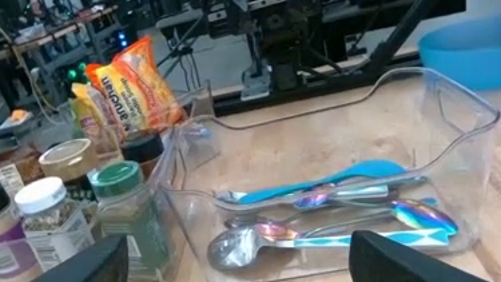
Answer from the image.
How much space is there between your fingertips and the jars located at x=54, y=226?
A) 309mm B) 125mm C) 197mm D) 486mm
A

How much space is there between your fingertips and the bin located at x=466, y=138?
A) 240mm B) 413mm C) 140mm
A

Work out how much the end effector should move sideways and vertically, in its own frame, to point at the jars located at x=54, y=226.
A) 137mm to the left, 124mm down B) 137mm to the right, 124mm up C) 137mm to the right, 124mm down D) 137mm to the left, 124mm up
A

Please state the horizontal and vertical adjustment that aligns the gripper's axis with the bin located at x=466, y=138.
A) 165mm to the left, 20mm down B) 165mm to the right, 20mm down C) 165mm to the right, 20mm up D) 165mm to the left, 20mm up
B

